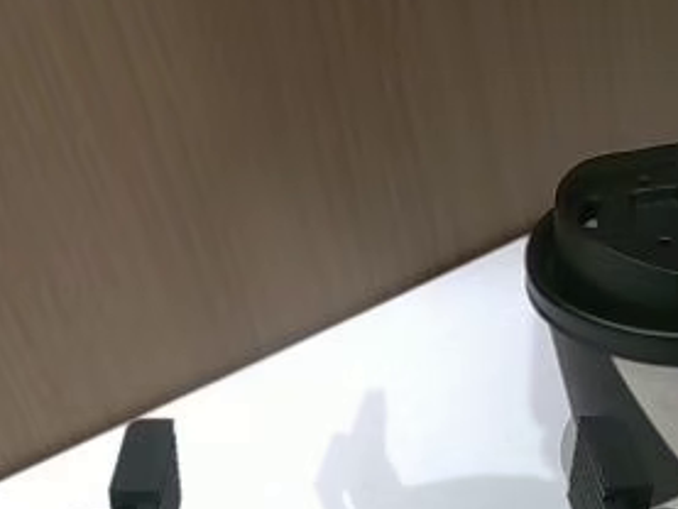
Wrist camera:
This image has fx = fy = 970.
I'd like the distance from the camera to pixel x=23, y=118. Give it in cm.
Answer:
33.8 centimetres
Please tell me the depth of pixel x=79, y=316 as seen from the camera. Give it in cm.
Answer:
37.8 centimetres
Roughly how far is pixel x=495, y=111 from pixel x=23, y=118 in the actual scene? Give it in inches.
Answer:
8.1 inches
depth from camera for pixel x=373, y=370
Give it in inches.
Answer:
15.3 inches
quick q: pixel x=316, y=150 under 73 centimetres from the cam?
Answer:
yes
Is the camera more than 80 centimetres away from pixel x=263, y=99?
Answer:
no
